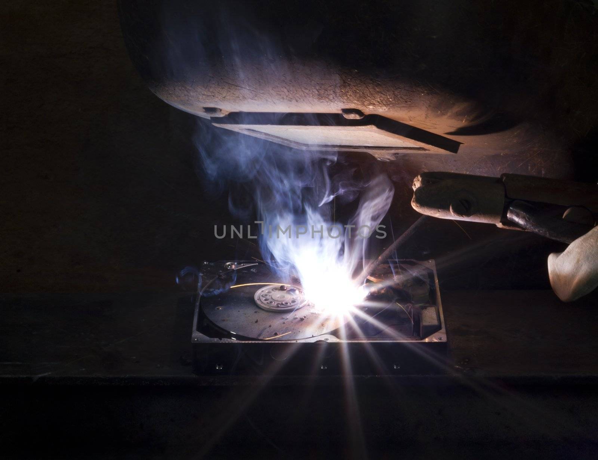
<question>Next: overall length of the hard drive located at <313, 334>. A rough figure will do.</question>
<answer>6 inches.</answer>
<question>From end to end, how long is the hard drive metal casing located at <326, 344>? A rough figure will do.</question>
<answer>6 inches.</answer>
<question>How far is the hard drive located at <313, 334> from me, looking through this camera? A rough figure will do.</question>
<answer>19 inches.</answer>
